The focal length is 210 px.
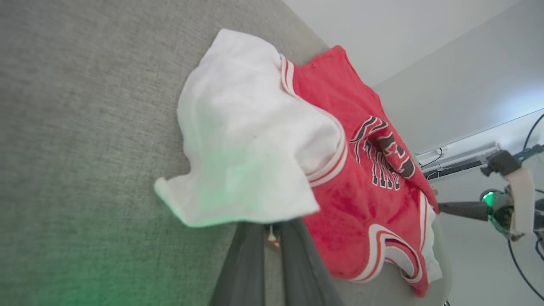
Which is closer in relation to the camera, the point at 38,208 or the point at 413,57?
the point at 38,208

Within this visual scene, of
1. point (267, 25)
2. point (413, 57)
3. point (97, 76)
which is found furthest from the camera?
point (413, 57)

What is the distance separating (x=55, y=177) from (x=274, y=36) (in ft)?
0.637

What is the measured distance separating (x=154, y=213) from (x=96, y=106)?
53mm

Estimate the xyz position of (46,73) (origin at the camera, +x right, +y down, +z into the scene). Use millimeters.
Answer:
(-91, -30, 81)

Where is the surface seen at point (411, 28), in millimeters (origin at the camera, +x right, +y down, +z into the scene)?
(384, -323, 551)

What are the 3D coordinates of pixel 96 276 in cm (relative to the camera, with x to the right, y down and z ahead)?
(-6.5, 4.8, 7.5)

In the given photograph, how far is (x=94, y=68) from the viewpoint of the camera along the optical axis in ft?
0.303

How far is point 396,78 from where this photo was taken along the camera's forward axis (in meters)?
0.733

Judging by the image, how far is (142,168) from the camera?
3.66 inches

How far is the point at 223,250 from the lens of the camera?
107mm

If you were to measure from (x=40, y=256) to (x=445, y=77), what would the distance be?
3.443 ft

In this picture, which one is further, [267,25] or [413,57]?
[413,57]

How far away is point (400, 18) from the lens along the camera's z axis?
1.711ft

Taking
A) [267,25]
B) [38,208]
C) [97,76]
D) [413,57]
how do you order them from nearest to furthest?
[38,208], [97,76], [267,25], [413,57]

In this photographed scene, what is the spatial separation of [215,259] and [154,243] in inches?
1.18

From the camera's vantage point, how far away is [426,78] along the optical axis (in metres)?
0.750

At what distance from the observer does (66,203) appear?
7.4cm

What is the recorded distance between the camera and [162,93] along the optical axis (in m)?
0.109

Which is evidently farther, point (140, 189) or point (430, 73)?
point (430, 73)

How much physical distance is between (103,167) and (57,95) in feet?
0.112

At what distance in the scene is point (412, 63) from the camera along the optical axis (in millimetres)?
677

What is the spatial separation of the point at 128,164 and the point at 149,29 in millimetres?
79
